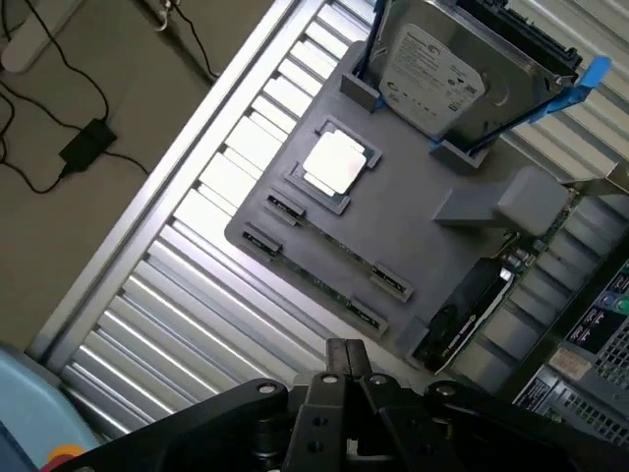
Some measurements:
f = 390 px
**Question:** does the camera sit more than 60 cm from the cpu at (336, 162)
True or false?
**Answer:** False.

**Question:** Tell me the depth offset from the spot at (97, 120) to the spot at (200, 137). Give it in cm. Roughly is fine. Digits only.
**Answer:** -83

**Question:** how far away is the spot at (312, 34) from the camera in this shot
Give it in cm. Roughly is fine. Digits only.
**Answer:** 34

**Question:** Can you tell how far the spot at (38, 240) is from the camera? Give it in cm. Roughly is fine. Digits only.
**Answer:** 121

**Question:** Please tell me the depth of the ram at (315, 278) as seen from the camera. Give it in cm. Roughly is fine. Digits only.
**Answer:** 34

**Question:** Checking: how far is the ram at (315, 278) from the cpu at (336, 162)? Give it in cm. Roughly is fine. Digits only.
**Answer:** 10

